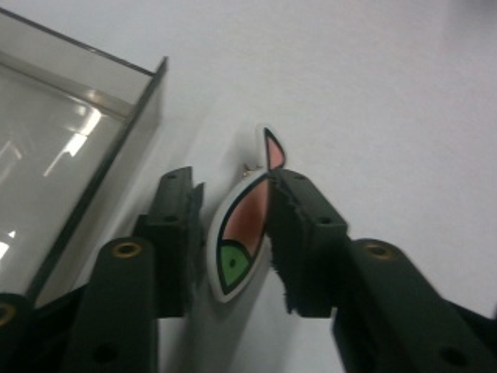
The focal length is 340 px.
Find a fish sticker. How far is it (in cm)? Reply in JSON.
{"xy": [238, 226], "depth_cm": 8.8}
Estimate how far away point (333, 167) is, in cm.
12.7
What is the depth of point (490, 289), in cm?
11.6
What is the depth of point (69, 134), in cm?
11.8
